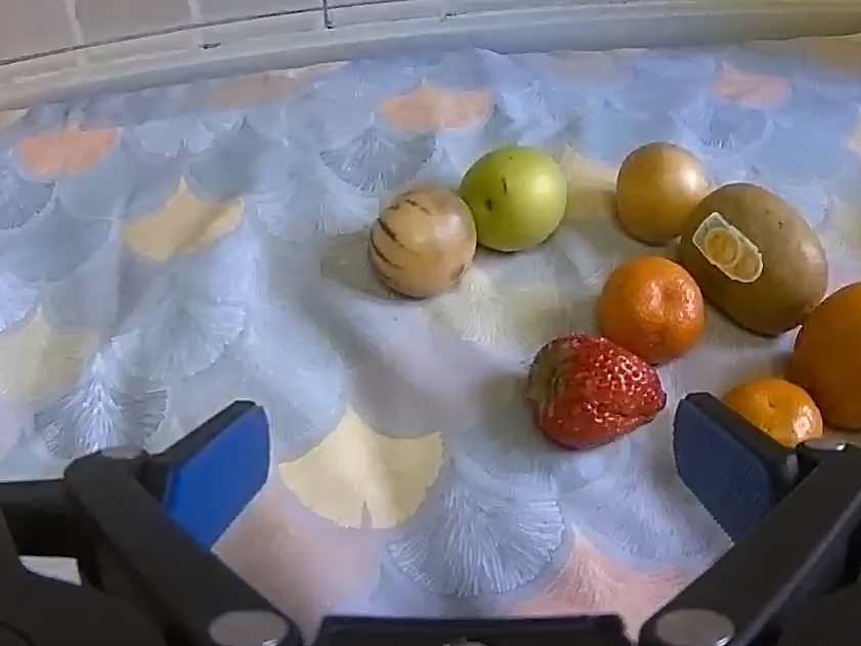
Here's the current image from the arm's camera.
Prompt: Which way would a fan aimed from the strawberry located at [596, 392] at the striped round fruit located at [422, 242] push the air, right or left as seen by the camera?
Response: left

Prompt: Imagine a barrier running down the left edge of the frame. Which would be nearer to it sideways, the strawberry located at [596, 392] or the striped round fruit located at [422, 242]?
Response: the striped round fruit

